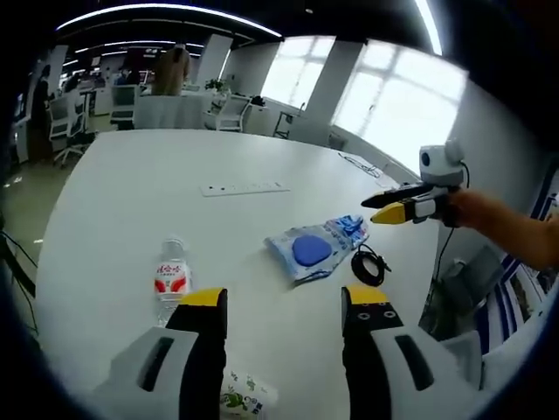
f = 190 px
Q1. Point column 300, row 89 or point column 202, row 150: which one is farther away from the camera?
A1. point column 300, row 89

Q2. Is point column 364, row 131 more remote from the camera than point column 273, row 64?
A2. No.

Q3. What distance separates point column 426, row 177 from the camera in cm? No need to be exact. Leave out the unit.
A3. 24

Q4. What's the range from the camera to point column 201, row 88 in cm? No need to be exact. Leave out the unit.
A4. 326

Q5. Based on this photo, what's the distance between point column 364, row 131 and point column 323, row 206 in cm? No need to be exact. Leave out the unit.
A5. 236

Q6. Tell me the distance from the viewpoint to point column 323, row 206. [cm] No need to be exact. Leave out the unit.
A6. 61

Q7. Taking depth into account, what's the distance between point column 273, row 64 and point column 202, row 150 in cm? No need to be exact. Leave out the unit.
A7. 443

